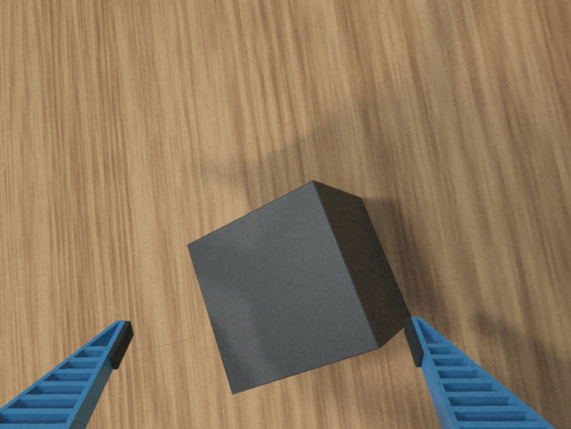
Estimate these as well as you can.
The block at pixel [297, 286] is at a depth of 15.8 cm.
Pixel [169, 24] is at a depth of 28.2 cm.
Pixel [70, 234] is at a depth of 31.1 cm.
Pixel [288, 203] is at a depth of 16.2 cm.
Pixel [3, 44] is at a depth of 36.6 cm.
